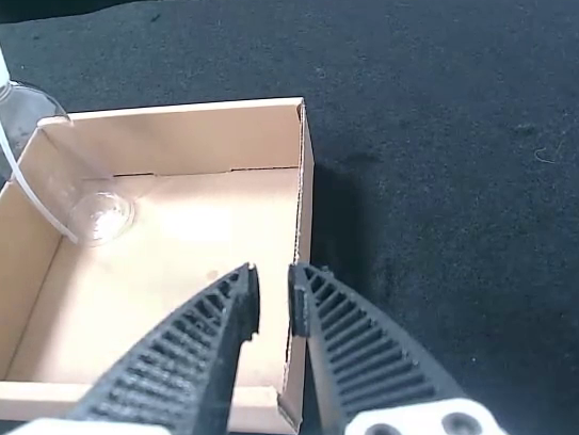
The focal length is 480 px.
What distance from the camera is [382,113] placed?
30.4cm

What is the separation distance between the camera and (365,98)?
31.4 centimetres

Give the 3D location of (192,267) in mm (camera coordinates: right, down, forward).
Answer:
(-55, 28, 277)

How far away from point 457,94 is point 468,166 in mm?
58

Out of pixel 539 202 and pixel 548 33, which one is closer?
pixel 539 202

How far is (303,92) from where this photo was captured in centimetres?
33.2

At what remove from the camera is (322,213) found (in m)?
0.272

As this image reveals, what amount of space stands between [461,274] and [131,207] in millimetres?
199

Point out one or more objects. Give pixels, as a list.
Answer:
- cardboard box (171,112)

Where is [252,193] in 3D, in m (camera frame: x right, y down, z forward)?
(-0.023, -0.015, 0.298)

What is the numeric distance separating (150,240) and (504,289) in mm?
196

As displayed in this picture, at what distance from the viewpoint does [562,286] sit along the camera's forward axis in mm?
224

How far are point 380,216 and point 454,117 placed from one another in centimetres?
8.3

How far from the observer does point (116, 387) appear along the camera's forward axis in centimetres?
8.9

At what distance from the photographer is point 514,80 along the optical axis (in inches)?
11.77

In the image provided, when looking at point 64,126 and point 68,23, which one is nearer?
point 64,126

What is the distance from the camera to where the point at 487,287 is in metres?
0.231

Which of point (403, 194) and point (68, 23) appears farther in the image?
point (68, 23)
